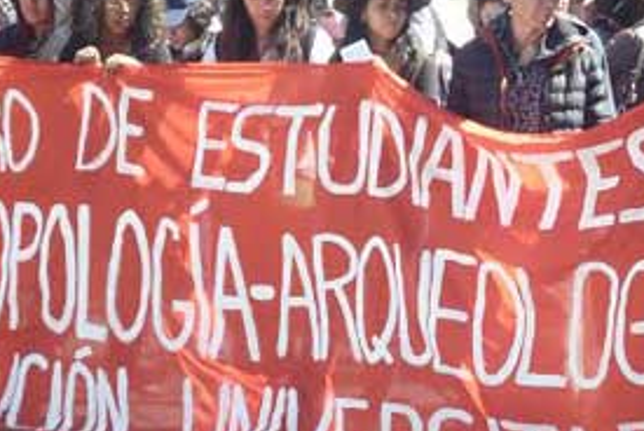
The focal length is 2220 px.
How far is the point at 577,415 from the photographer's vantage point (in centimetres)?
704

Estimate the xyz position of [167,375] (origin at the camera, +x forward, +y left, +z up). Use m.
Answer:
(7.84, 0.54, -0.56)

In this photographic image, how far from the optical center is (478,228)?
7.26 m

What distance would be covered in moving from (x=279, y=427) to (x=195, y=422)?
337 millimetres

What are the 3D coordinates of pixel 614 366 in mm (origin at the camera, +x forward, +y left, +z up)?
(6995, -925, -478)

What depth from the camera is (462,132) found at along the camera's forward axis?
7.31m

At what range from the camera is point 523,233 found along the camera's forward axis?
23.6 ft

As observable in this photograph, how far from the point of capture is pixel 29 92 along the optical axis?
829 cm

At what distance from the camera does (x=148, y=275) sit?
792 cm

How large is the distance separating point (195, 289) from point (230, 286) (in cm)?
15

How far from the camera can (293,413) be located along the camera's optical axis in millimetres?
7553

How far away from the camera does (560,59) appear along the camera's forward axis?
7.56 metres

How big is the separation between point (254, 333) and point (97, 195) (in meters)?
0.85

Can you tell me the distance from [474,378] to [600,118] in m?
1.06

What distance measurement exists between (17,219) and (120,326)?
2.07 ft

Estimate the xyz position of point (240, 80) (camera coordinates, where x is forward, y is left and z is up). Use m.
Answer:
(7.82, 0.29, 0.47)

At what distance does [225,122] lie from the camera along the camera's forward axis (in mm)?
7824

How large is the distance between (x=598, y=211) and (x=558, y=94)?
63cm
